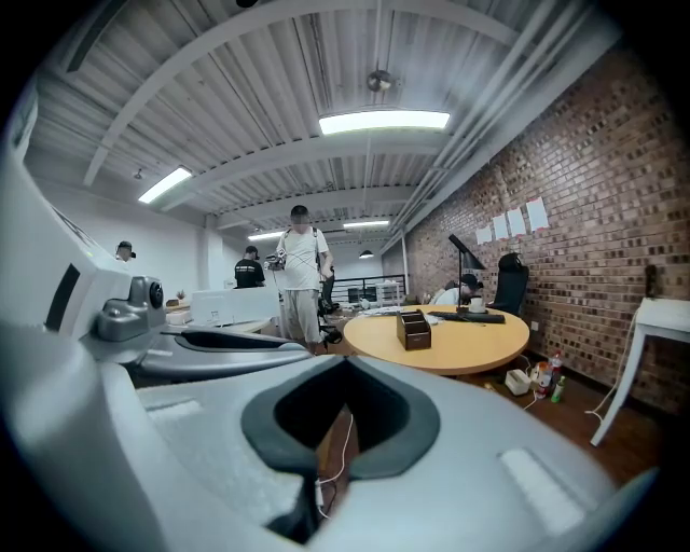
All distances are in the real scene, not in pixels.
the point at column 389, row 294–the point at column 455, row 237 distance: 4.4 meters.
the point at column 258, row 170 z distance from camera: 2.1 meters.
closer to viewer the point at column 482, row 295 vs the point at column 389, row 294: The point at column 482, row 295.
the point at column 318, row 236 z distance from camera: 1.7 meters.
